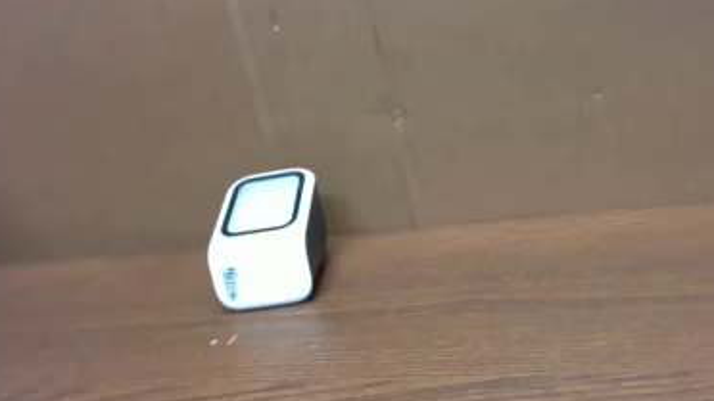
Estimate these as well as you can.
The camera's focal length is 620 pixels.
> From where this photo was taken, how far away is the surface at (169, 79)? (Unit: cm)
69.2
> Report the depth value at the surface at (382, 238). (Unit: cm)
65.5
> the depth at the surface at (630, 175)? (Unit: cm)
57.2
> Which object lies further away from the lens, the surface at (256, 190) or the surface at (37, 87)?
surface at (37, 87)
> Find out if the surface at (135, 10) is farther than 150 centimetres from the camera
no
